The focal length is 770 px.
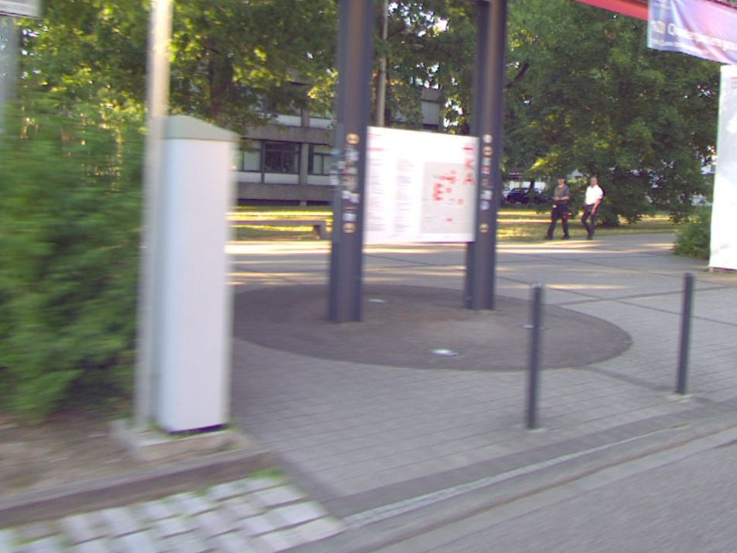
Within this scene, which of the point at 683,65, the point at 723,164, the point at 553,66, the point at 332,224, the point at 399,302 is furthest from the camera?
the point at 553,66

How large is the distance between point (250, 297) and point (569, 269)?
6.58 metres

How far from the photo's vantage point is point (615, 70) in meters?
26.0

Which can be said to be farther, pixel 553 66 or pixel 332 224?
pixel 553 66

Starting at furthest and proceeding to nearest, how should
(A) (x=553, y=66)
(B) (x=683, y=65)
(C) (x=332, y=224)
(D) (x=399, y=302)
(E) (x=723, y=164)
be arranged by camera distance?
1. (A) (x=553, y=66)
2. (B) (x=683, y=65)
3. (E) (x=723, y=164)
4. (D) (x=399, y=302)
5. (C) (x=332, y=224)

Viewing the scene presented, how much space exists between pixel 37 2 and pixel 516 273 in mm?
8973

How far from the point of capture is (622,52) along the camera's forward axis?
968 inches

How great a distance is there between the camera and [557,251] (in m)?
16.7

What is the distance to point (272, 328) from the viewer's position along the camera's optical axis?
7478 mm

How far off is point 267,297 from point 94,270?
14.1 feet

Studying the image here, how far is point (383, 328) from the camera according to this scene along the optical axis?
7755mm

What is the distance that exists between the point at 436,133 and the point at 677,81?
2162 cm

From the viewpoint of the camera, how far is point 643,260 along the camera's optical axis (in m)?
15.4

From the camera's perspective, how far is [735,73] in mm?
14519

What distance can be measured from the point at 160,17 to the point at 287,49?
12.6 m

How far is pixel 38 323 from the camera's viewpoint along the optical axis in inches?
178

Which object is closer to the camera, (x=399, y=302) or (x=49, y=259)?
(x=49, y=259)

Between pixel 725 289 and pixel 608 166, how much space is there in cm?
1813

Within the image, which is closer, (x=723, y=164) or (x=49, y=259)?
(x=49, y=259)

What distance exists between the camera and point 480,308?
30.0 feet

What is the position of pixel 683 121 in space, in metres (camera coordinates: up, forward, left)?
(5.12, 26.21, -10.76)

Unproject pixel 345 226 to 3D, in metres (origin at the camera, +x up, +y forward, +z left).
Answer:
(0.51, 8.03, 0.24)

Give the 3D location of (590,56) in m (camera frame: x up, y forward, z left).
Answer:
(7.53, 26.99, -7.89)
